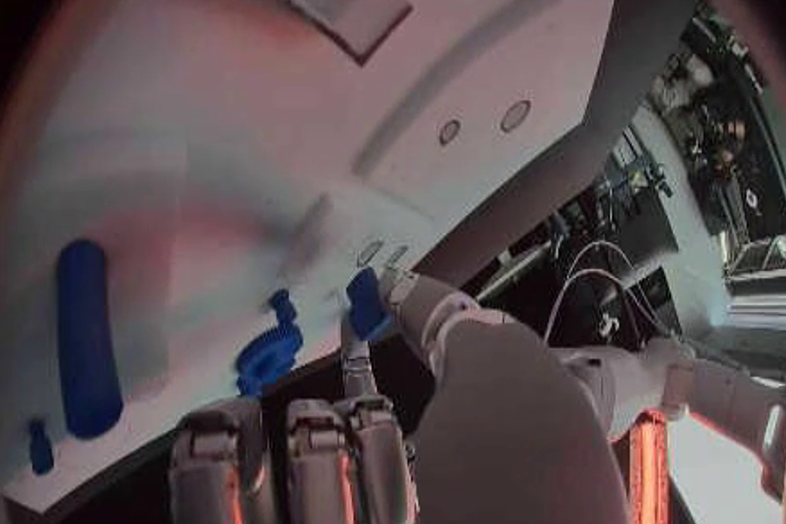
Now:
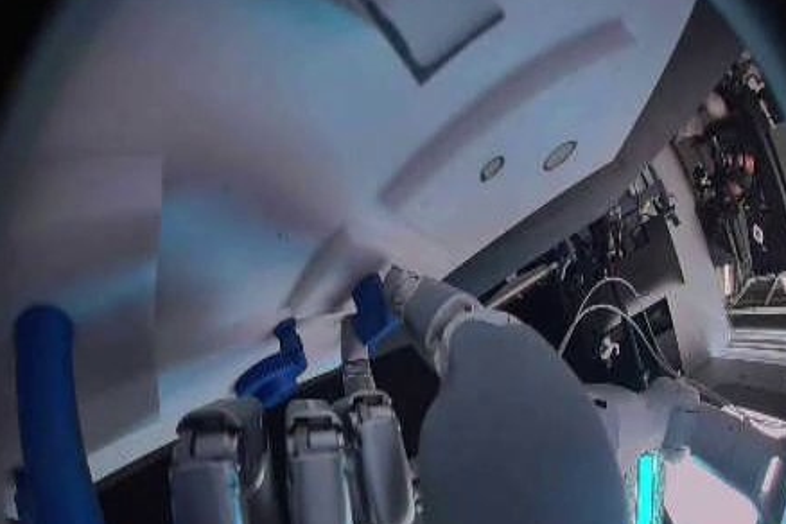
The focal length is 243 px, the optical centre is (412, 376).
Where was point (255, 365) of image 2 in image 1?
[255, 338]
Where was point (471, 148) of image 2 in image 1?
[424, 115]
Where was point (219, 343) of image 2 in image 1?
[222, 313]
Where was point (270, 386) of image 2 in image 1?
[270, 359]
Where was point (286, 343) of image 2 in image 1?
[282, 314]
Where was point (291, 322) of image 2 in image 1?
[285, 292]
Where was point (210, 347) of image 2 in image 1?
[214, 317]
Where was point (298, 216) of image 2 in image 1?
[285, 188]
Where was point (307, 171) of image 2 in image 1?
[289, 149]
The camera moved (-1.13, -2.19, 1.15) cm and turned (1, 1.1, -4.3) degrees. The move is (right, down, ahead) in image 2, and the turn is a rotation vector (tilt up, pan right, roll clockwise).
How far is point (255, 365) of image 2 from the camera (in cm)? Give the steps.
Same point in image 1: (255, 338)
Lens distortion: too large to triangulate
Estimated depth: about 15.2 cm
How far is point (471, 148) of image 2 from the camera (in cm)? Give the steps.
Same point in image 1: (424, 115)
Lens distortion: too large to triangulate
Estimated depth: about 7.4 cm
